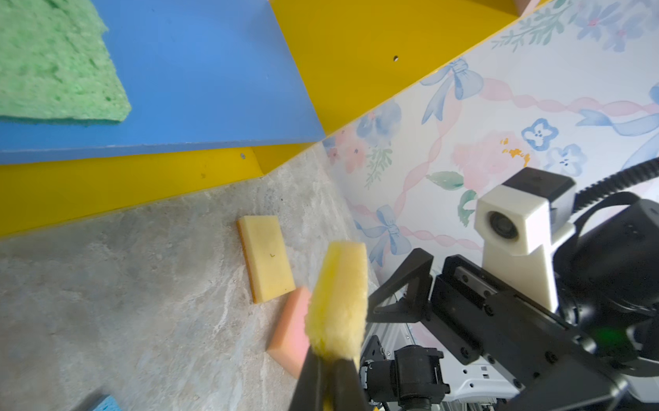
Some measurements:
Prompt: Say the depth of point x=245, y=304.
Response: 34.9 cm, roughly.

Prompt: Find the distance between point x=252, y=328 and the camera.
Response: That's 34.5 cm.

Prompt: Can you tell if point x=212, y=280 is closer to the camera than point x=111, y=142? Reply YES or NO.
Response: NO

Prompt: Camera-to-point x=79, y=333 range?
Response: Maybe 21.0 cm.

